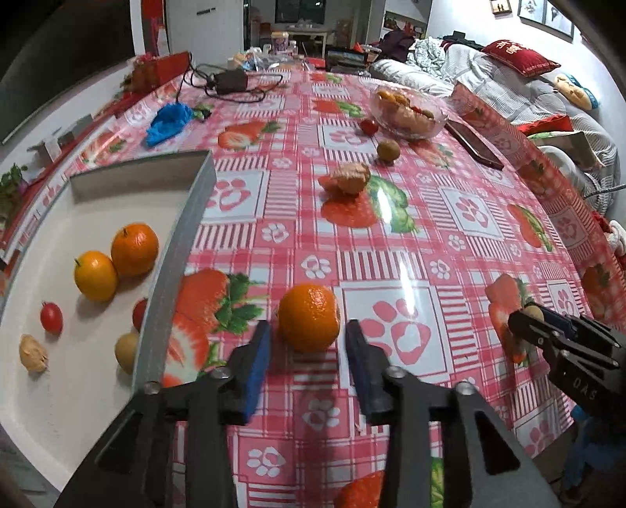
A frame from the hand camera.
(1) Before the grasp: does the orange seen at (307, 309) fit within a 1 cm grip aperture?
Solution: No.
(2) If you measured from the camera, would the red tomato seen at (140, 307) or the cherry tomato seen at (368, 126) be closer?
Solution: The red tomato.
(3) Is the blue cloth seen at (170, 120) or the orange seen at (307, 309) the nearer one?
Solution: The orange.
